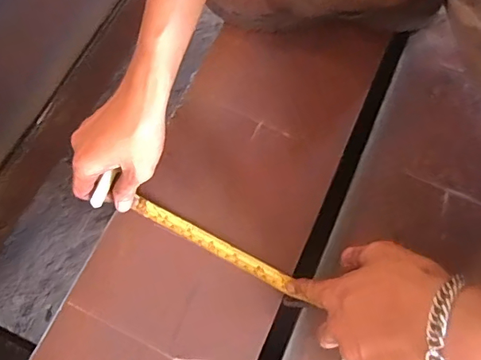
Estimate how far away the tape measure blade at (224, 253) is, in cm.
44.9
